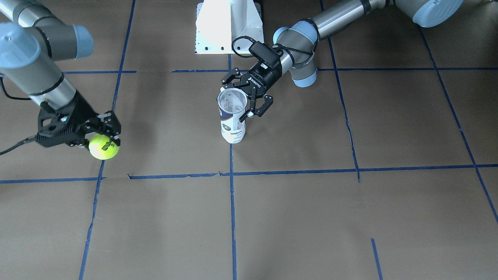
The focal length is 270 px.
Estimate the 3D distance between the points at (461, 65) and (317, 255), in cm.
95.2
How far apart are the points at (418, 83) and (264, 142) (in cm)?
64.1
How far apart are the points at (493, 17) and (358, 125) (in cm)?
90.1
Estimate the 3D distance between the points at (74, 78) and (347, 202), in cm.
101.6
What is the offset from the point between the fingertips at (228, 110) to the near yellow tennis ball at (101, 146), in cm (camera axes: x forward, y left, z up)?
-5.9, 30.9, -9.6
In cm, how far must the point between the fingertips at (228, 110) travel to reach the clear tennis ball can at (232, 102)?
6.2
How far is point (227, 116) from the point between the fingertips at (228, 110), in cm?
1.9
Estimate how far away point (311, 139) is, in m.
0.89
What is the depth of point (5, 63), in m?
0.44
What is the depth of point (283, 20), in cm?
111.7
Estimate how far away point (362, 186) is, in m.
0.84
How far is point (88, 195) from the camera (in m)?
0.79
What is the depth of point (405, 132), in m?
0.92
